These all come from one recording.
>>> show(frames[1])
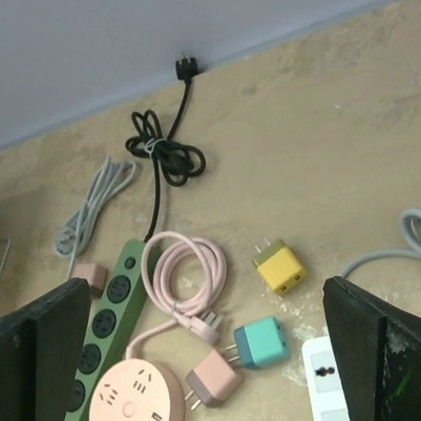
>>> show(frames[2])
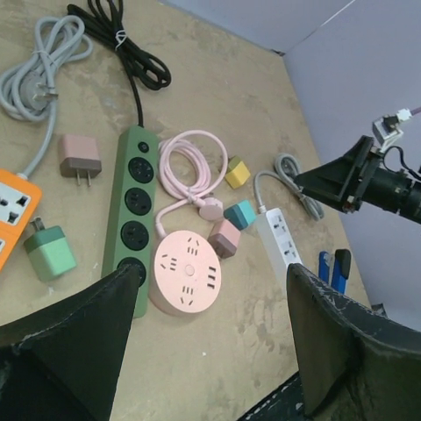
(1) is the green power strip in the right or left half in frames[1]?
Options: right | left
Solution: left
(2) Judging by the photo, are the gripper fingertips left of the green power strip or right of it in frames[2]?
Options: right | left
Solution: right
